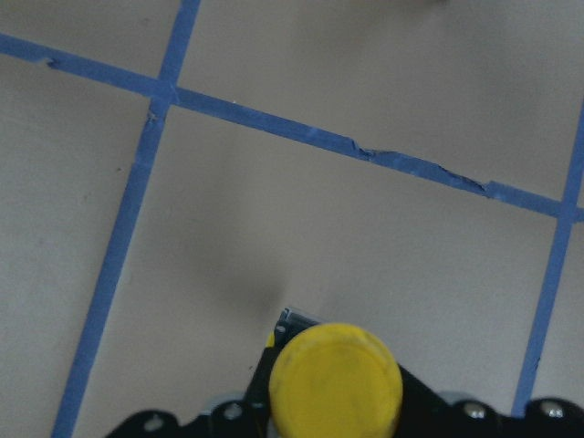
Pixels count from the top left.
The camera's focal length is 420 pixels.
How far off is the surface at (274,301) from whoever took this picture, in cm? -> 22.8 centimetres.
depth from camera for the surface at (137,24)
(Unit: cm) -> 22.1 centimetres.
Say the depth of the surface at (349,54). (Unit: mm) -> 234 millimetres.
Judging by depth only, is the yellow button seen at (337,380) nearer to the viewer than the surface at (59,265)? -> Yes.
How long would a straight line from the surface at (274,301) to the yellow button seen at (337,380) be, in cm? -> 11.4 centimetres.
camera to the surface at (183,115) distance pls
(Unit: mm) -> 223 millimetres.
